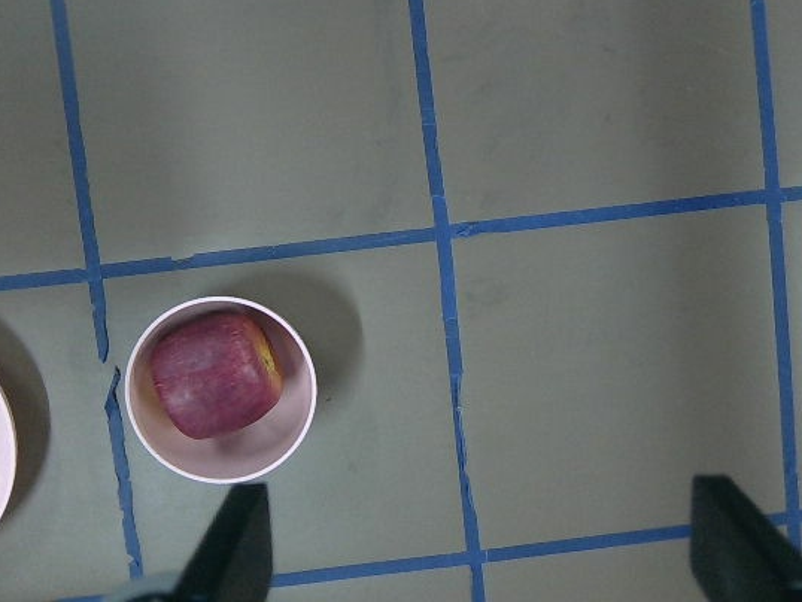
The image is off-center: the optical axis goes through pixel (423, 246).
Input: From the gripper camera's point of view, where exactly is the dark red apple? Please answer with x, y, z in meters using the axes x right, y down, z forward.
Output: -0.129, 0.077, 0.428
